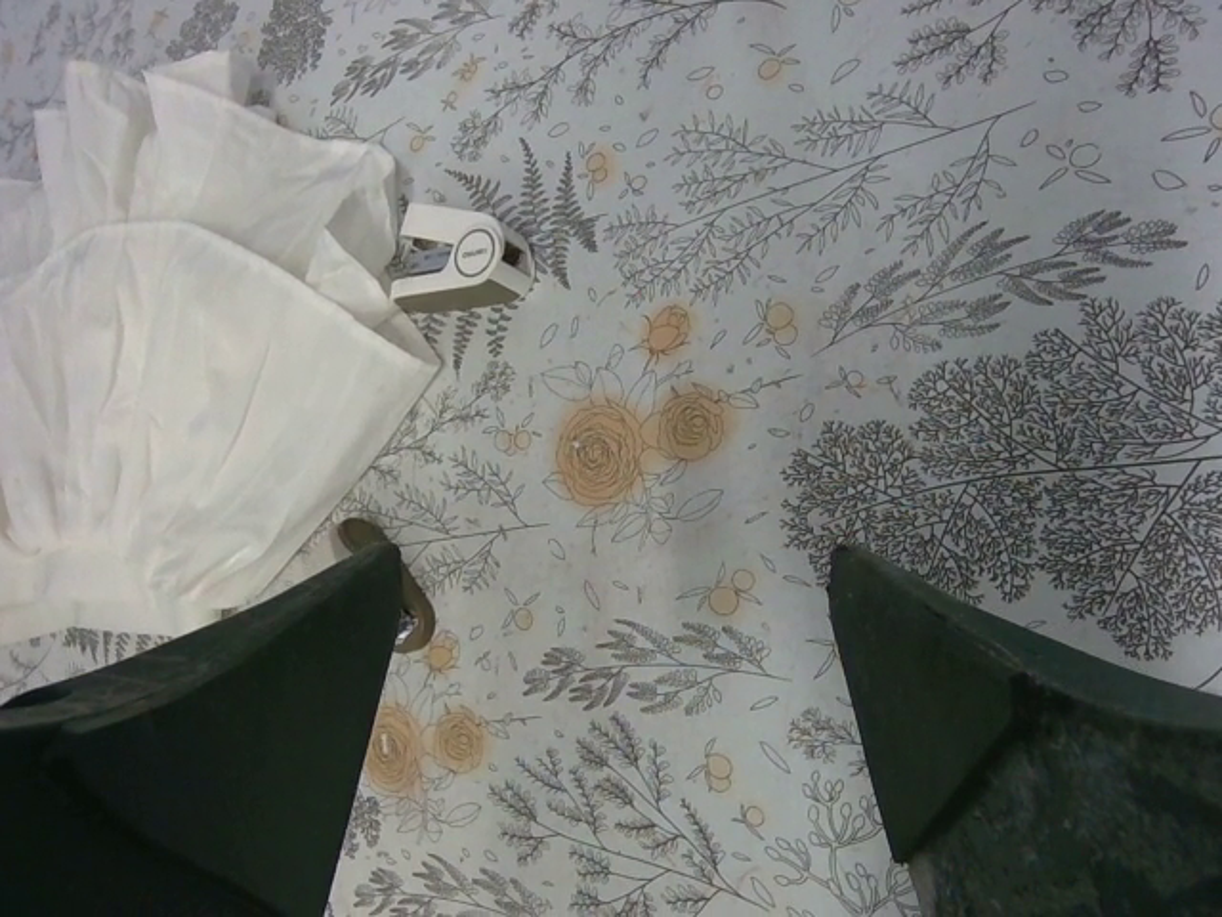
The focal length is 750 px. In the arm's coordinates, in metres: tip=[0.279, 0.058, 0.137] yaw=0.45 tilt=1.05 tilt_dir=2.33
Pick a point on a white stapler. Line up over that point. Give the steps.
White stapler: at (468, 262)
Going straight down, the gripper lands at: (792, 553)
Gap right in the picture: about -0.123 m
Gap up in the picture: about 0.118 m
Picture right, in the arm's axes = (cos(yaw), sin(yaw)) = (cos(0.45), sin(0.45)) = (0.900, 0.435)
Picture up, in the arm's axes = (-sin(yaw), cos(yaw)) = (-0.435, 0.900)
Move = gap right * picture right + gap up * picture up = -0.123 * (0.900, 0.435) + 0.118 * (-0.435, 0.900) = (-0.162, 0.053) m
Target = tip + move = (0.279, 0.058) + (-0.162, 0.053) = (0.117, 0.111) m
Length of the move = sqrt((-0.162)^2 + 0.053^2) = 0.170 m
Lined up before the move (within 0.02 m)? 0.170 >= 0.02, so no
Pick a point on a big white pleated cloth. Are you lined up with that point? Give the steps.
Big white pleated cloth: at (214, 362)
Going straight down, the gripper lands at: (792, 553)
Gap right in the picture: about -0.267 m
Gap up in the picture: about 0.091 m
Picture right, in the arm's axes = (cos(yaw), sin(yaw)) = (cos(0.45), sin(0.45)) = (0.900, 0.435)
Picture up, in the arm's axes = (-sin(yaw), cos(yaw)) = (-0.435, 0.900)
Move = gap right * picture right + gap up * picture up = -0.267 * (0.900, 0.435) + 0.091 * (-0.435, 0.900) = (-0.280, -0.034) m
Target = tip + move = (0.279, 0.058) + (-0.280, -0.034) = (-0.001, 0.024) m
Length of the move = sqrt((-0.280)^2 + (-0.034)^2) = 0.282 m
Lined up (within 0.02 m)? 0.282 >= 0.02, so no
